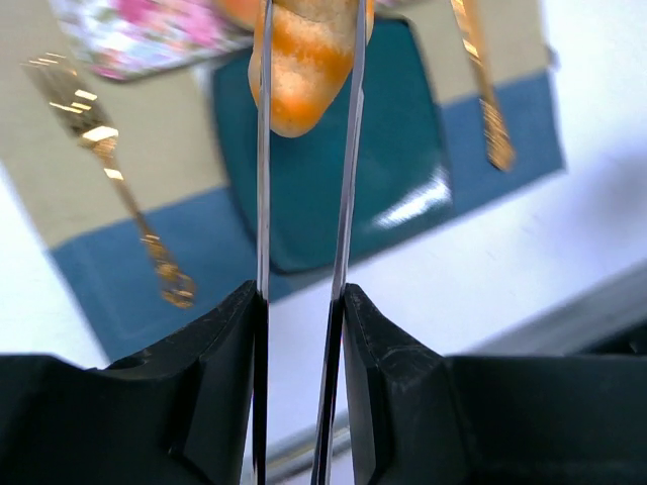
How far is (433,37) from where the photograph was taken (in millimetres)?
345

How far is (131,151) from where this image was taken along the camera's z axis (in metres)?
0.299

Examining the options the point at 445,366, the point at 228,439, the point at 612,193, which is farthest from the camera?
the point at 612,193

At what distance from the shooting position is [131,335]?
326 mm

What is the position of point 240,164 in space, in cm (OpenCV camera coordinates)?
(-5.8, -6.3, 30.5)

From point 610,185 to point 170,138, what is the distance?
452 millimetres

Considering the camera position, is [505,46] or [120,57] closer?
[120,57]

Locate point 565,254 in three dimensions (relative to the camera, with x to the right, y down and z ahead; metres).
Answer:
(0.274, 0.009, 0.431)

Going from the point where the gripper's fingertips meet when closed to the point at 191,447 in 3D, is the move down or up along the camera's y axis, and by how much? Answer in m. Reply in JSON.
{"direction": "down", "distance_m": 0.019}

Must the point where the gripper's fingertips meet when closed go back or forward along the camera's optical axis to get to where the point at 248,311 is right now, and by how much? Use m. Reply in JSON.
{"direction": "back", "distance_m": 0.028}

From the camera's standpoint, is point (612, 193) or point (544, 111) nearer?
point (544, 111)

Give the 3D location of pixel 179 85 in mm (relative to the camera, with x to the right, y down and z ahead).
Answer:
(-103, -122, 299)

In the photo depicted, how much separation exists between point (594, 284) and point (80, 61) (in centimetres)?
54.6

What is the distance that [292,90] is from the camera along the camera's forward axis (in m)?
0.206

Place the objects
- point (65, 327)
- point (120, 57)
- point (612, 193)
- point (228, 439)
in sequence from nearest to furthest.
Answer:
point (228, 439), point (120, 57), point (65, 327), point (612, 193)

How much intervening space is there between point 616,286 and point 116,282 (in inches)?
20.93

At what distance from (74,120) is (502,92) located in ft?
1.202

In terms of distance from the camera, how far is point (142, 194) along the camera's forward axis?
306 millimetres

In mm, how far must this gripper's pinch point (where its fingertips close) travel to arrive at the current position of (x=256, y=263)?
184

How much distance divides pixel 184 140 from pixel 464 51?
258 millimetres

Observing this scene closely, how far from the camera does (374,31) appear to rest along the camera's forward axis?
0.309 metres

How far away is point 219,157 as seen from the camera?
0.313 m

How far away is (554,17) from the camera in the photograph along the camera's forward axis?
373 mm

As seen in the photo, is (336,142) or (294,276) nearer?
(336,142)

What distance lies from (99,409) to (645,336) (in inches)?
23.53

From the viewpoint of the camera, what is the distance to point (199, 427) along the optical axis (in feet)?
0.244

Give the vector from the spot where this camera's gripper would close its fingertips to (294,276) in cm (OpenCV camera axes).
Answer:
(-1.3, 1.0, 20.2)
